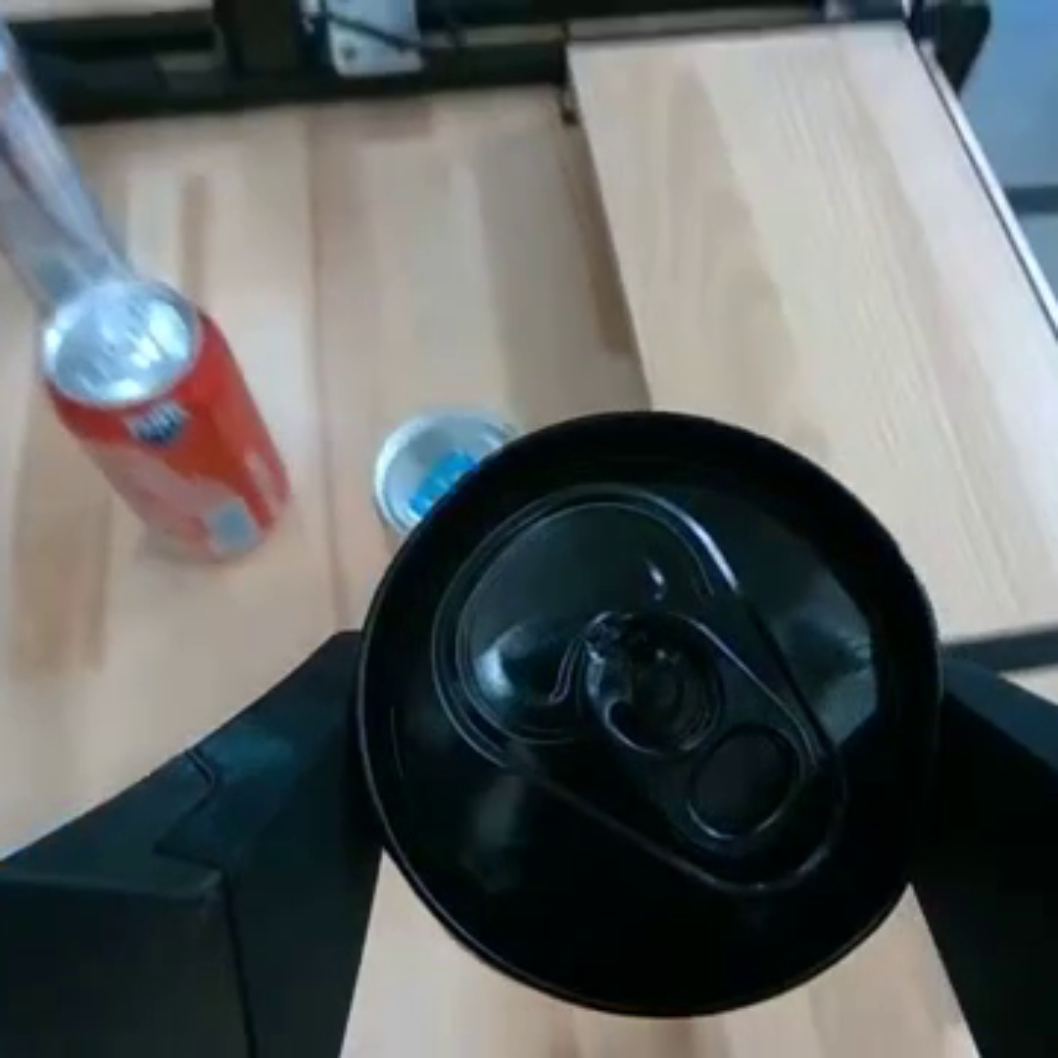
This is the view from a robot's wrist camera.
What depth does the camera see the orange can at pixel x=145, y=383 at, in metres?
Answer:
0.326 metres
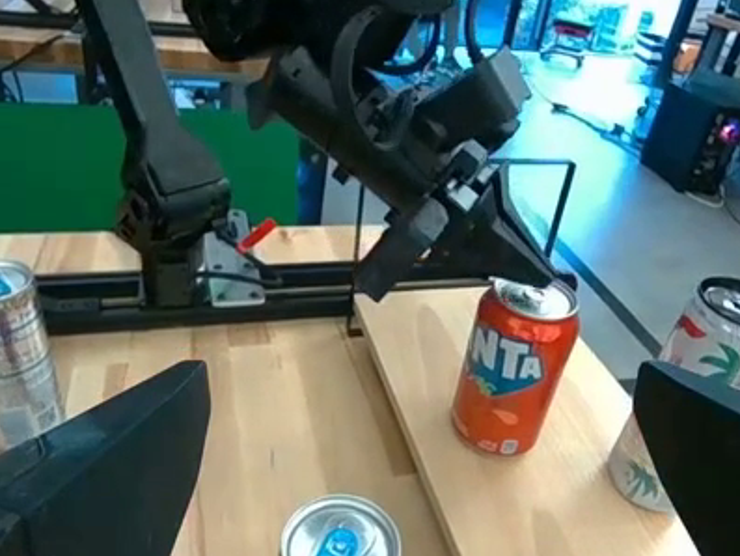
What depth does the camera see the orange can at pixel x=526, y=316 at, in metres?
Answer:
0.372 metres
